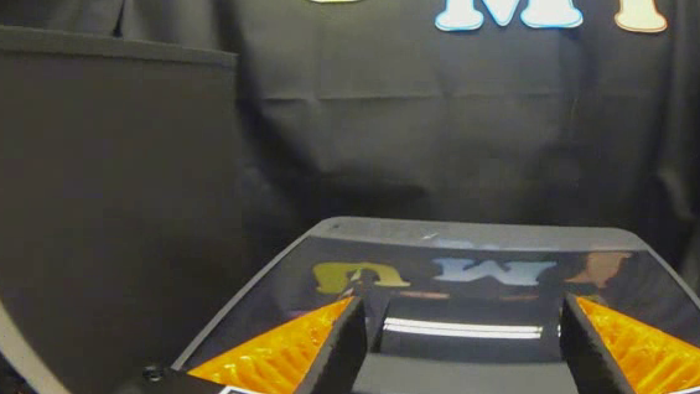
Input: Estimate how far from the lens the spot at <247, 27> is. Give it in inches. Leave out the unit.
Output: 28.3
Input: Based on this photo, what's the distance between the spot at <345, 31> and the spot at <247, 27>? Give it in inches. Leave out the unit.
Output: 7.9
Input: Compute the depth of the spot at <345, 31> in camera coordinates. Give it in inches. Leave out the unit.
Output: 27.6
Input: What depth does the camera see the spot at <346, 62> at? Give it in inches. Leave out the unit.
Output: 27.8
Input: Find the real distance, not the image one, between the spot at <340, 153> and the spot at <270, 193>. Give it in inches. Leave out the unit.
Output: 6.8
Input: The spot at <485, 89> — depth? Give it in inches. Leave out the unit.
Output: 26.0
